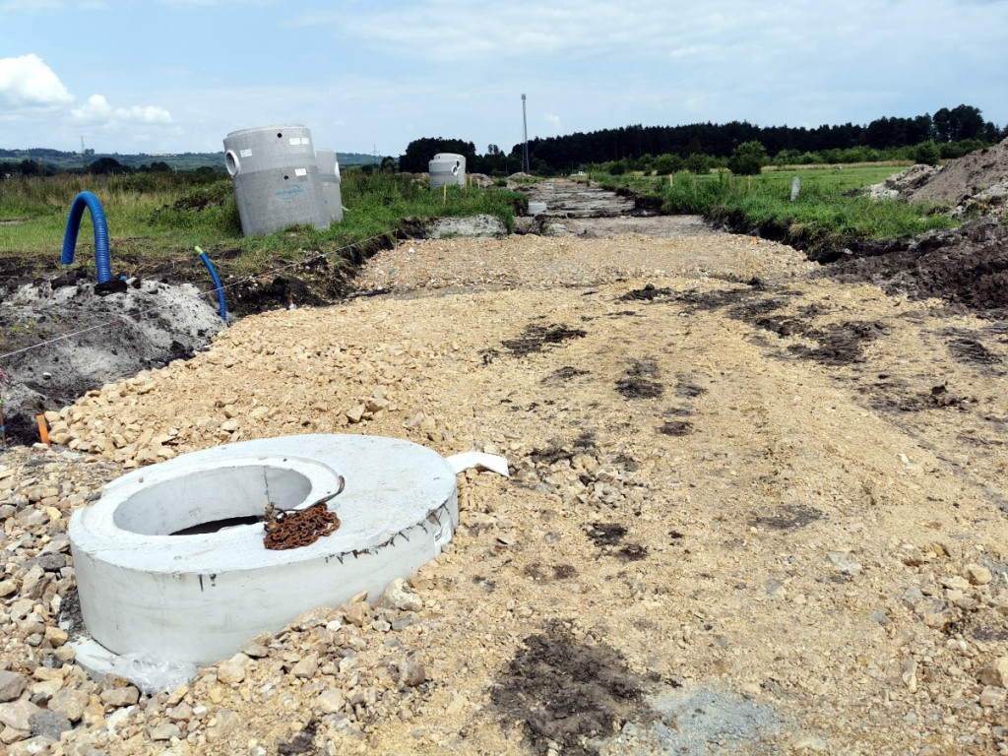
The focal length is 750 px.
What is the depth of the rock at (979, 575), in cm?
348.4
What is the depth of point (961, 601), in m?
3.322
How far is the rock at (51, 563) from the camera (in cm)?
410.2
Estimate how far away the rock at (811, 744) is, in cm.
264.8
